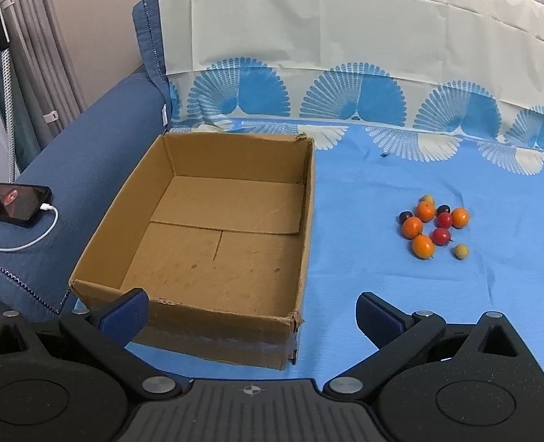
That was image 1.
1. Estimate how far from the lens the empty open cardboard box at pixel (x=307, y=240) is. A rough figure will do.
0.37 m
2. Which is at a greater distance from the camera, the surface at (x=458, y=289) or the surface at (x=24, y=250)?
The surface at (x=458, y=289)
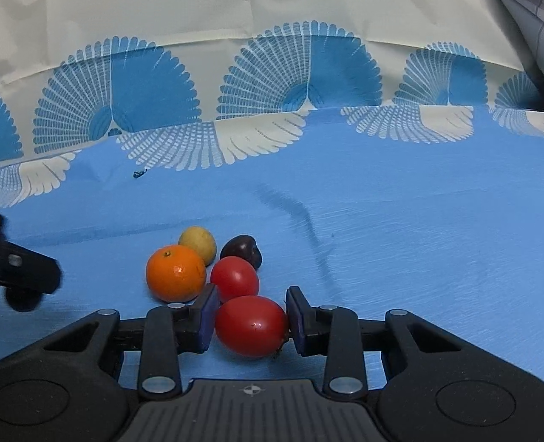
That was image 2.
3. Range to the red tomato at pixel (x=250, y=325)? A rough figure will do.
0.12 m
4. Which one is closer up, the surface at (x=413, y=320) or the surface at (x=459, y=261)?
The surface at (x=413, y=320)
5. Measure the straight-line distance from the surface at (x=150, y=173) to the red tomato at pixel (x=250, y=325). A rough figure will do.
0.27 m
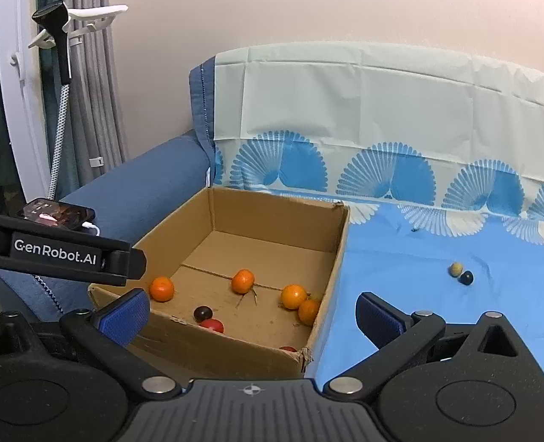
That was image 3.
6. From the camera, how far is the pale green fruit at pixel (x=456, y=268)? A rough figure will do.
0.55 m
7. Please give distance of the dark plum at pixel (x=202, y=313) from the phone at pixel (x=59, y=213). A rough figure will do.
0.29 m
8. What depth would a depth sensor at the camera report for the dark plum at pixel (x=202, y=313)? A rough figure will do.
0.44 m
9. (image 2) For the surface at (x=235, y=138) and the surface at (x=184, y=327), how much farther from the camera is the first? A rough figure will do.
0.30 m
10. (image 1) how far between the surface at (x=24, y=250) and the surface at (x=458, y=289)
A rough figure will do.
0.66 m
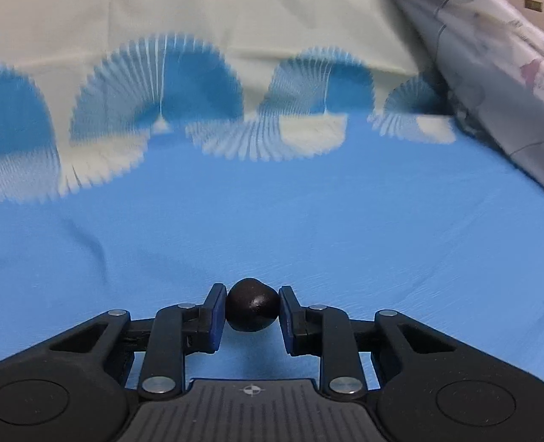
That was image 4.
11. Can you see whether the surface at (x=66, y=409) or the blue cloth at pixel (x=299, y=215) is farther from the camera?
The blue cloth at pixel (x=299, y=215)
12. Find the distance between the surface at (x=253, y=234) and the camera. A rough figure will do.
0.26 m
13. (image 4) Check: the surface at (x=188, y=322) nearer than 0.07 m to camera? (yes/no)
No
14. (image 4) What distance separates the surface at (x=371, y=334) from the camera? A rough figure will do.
0.09 m
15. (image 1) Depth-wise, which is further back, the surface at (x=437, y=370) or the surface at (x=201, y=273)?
The surface at (x=201, y=273)
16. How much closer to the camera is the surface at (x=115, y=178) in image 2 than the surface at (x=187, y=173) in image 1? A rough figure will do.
0.29 m
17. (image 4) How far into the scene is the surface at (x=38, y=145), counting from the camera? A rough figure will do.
0.36 m
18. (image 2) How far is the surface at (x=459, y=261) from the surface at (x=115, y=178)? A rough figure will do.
0.35 m
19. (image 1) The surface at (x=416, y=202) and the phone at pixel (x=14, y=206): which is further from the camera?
The surface at (x=416, y=202)
